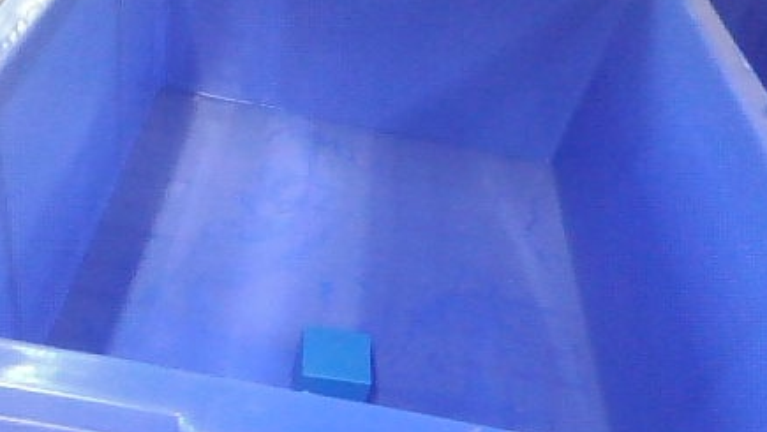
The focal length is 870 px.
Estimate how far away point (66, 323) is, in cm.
47.2
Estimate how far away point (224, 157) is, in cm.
61.2
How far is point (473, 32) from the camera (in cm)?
61.2
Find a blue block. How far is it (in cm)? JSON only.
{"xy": [334, 367], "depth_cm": 42.7}
